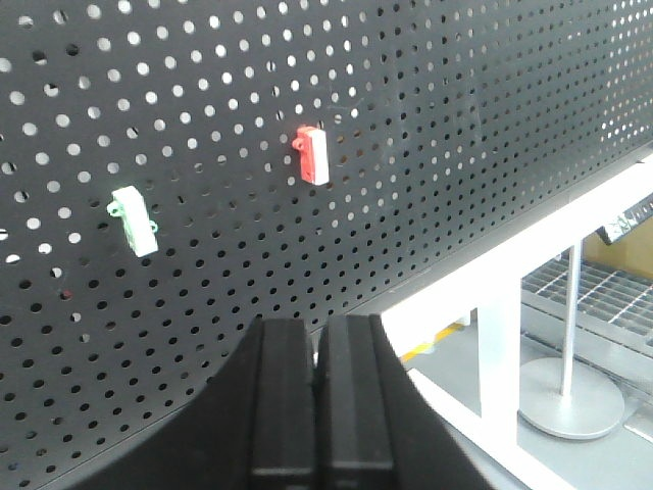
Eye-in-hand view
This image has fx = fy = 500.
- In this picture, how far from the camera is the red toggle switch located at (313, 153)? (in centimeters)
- Roughly 33.9 centimeters.
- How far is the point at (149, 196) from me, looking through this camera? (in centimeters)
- 30.6 centimeters, roughly.
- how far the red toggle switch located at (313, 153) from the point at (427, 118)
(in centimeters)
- Somewhere around 13.0 centimeters.
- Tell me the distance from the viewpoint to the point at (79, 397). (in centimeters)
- That's 32.2 centimeters.
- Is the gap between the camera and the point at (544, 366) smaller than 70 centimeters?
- No
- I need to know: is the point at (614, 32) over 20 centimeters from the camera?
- Yes
